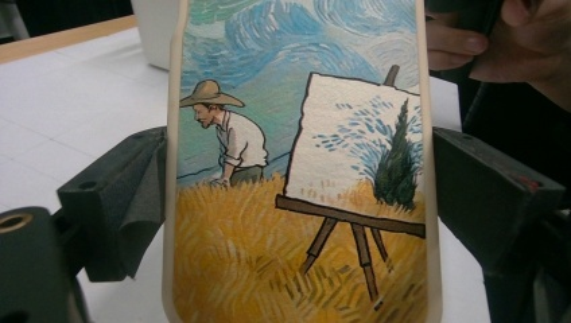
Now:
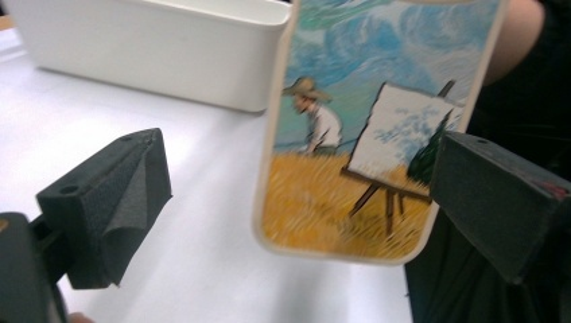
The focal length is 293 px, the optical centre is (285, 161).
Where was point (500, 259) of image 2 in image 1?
on the gripper
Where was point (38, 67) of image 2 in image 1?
[148, 64]
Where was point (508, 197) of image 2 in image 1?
on the gripper
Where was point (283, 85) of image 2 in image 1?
moved
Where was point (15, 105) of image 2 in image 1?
[131, 96]
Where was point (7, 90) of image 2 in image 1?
[126, 83]
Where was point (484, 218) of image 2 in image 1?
on the gripper
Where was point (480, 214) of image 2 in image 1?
on the gripper
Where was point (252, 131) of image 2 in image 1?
hidden
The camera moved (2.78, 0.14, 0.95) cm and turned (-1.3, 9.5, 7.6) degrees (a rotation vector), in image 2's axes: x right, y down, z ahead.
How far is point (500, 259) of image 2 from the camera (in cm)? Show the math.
Same point in image 1: it moves with the camera, so can't triangulate
Depth by eye ≈ 6.8 cm
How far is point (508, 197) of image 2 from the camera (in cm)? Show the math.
Same point in image 1: it moves with the camera, so can't triangulate
Depth by eye ≈ 6.5 cm
